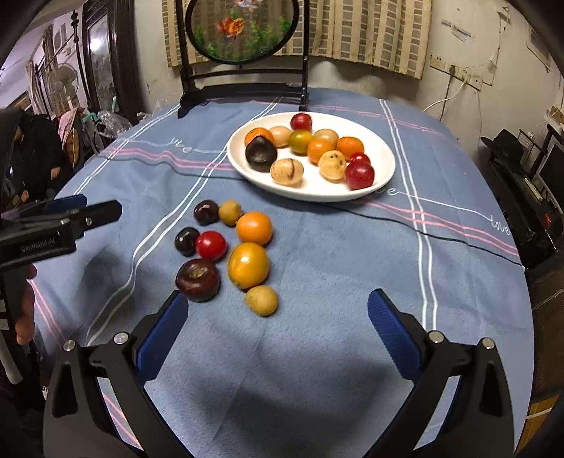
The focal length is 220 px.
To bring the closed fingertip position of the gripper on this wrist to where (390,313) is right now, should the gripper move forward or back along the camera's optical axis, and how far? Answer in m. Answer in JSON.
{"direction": "back", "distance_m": 0.047}

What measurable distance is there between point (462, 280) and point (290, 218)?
0.732 ft

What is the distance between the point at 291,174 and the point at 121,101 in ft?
5.365

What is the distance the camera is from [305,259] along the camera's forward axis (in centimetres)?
21.3

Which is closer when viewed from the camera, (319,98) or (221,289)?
(221,289)

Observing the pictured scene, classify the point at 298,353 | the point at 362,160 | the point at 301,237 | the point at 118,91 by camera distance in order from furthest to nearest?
the point at 118,91 → the point at 362,160 → the point at 301,237 → the point at 298,353

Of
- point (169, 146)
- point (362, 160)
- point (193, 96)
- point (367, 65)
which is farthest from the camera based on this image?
point (367, 65)

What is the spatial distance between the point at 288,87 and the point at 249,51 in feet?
0.482

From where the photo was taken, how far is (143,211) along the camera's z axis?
0.835 feet

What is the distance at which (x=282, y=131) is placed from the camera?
1.068 ft

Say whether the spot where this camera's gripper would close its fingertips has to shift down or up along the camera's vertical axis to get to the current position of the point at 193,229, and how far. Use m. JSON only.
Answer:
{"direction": "up", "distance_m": 0.037}

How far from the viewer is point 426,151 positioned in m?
0.343

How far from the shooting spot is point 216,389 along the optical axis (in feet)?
0.436

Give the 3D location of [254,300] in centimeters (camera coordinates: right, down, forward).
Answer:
(-2.0, 5.7, 16.8)

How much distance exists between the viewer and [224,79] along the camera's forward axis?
1046 millimetres

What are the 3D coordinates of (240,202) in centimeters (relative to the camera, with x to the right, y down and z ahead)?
(-4.9, -3.6, 27.0)

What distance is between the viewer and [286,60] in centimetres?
88.9

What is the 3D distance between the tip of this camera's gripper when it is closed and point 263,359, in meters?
0.072

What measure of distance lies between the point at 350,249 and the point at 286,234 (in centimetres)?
7.1

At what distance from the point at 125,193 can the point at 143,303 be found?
20.9 centimetres

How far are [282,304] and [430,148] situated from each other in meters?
0.430

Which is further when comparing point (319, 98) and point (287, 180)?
point (319, 98)

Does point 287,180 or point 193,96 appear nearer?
point 287,180

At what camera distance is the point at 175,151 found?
13.96 inches

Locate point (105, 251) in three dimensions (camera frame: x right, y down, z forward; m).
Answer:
(-0.227, 0.028, 0.216)

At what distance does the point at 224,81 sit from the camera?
3.479ft

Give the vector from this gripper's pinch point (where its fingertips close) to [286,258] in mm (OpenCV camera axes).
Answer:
(6, -9, 85)
